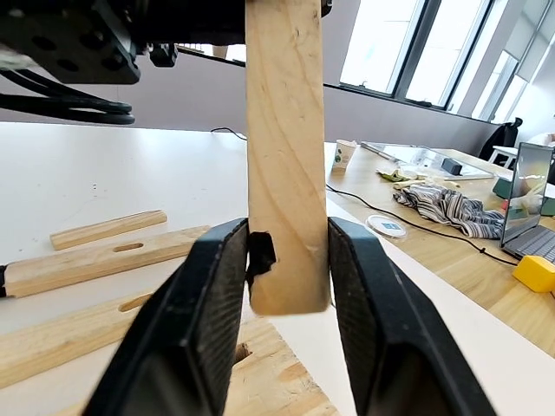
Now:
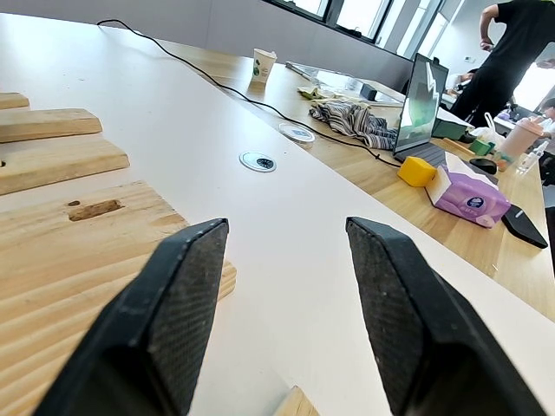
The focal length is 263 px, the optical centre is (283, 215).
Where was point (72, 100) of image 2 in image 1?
[195, 212]
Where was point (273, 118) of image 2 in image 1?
[360, 209]
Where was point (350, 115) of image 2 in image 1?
[441, 201]
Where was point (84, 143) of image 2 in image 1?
hidden
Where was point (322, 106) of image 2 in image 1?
[407, 191]
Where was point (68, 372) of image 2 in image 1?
on the gripper
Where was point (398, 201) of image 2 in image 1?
[524, 316]
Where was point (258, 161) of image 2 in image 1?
hidden
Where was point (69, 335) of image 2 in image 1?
out of view
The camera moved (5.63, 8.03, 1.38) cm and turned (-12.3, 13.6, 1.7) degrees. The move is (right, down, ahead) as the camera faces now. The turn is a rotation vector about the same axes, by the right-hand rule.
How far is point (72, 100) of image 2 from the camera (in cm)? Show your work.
In image 1: (195, 212)
Lens distortion: small
With the camera's turn undone = (195, 212) rotated by (12.3, -13.6, -1.7) degrees = (113, 154)
Shift in y = 154 - 100 = 54 px
Pixels from centre = 154 - 215 = -61 px
Depth = (focal length * move down - pixels from centre * move ahead) / shift = (263 * 8.03 - (-61) * 1.38) / 54 = (2111.89 - (-84.18)) / 54 = 2196.07 / 54 = 40.7 cm
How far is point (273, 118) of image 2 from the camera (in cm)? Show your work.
In image 1: (360, 209)
Lens distortion: small
With the camera's turn undone = (360, 209) rotated by (12.3, -13.6, -1.7) degrees = (295, 151)
Shift in y = 151 - 118 = 33 px
Pixels from centre = 151 - 215 = -64 px
Depth = (focal length * move down - pixels from centre * move ahead) / shift = (263 * 8.03 - (-64) * 1.38) / 33 = (2111.89 - (-88.32)) / 33 = 2200.21 / 33 = 66.7 cm
